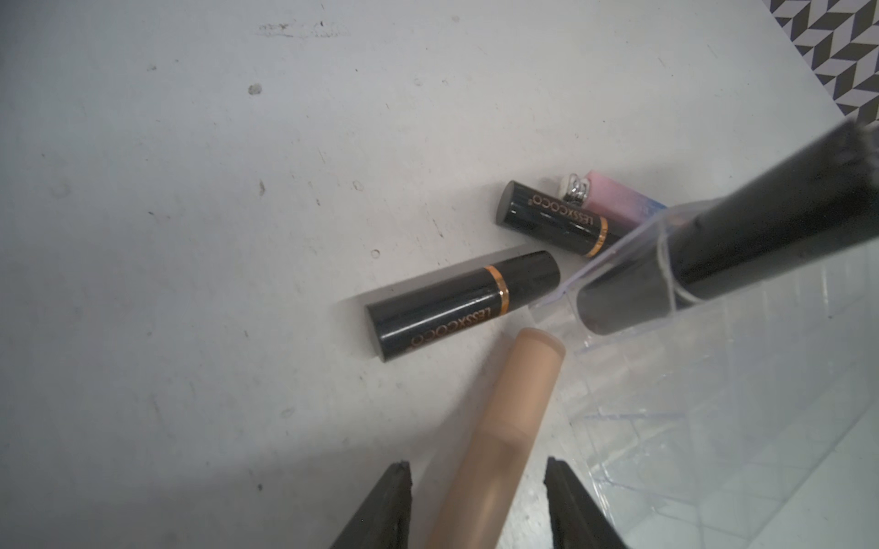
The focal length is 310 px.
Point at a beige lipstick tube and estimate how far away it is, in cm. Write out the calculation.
Pixel: (477, 502)
Endpoints: (473, 435), (528, 456)
Size in pixels = √((528 − 473)² + (456 − 435)²) = 59 px
Physical size ≈ 2.0 cm
Depth = focal length × physical size / size in pixels = 310 × 2.0 / 59 = 10.5 cm
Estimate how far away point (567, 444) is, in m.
0.13
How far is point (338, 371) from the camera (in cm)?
11.0
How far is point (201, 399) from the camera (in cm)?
9.6
